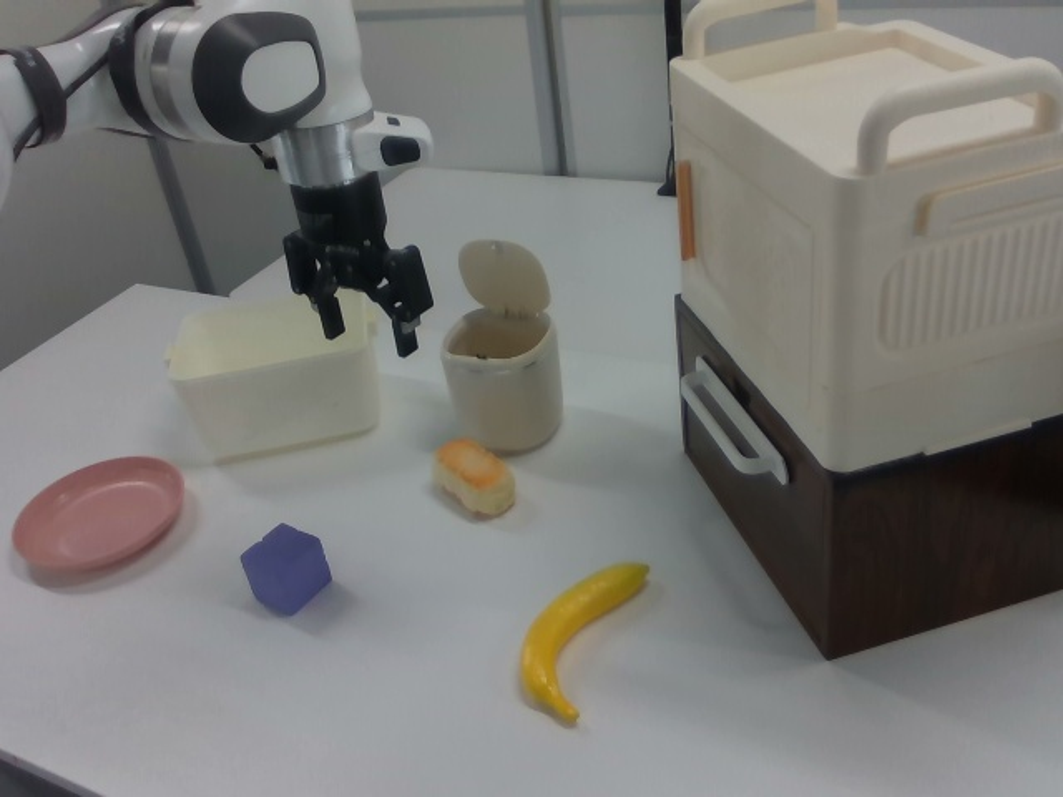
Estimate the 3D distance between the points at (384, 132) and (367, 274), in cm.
12.7
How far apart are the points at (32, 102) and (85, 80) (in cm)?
5.1
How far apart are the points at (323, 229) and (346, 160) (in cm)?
6.5
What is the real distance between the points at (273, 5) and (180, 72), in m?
0.087
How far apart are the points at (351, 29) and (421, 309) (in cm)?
23.3
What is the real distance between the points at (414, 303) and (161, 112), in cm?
24.9
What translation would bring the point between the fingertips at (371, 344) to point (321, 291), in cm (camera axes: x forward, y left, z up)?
-2.4, 4.1, 4.7
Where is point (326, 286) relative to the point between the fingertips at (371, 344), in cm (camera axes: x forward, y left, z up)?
-2.6, 3.7, 5.1
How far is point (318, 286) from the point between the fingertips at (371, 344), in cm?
7.2
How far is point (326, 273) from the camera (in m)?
0.894
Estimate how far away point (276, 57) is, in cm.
71.3
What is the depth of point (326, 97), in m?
0.783
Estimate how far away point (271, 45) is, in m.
0.706
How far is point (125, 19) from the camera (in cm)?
73.9
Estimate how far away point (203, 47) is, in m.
0.686
